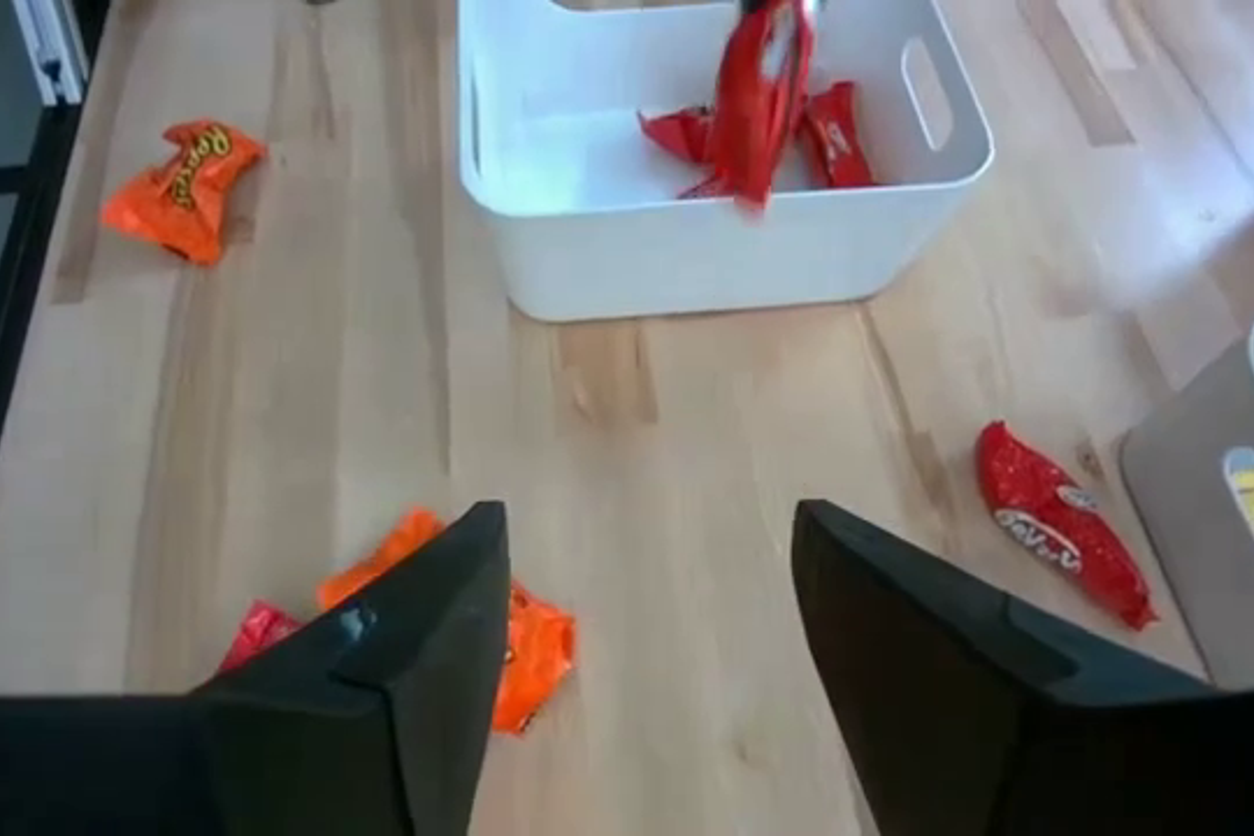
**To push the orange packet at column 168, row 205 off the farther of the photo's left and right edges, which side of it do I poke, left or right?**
left

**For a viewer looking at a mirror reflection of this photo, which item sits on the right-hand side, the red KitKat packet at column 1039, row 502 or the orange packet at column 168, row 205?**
the orange packet

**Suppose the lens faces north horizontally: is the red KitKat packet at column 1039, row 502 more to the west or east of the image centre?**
east

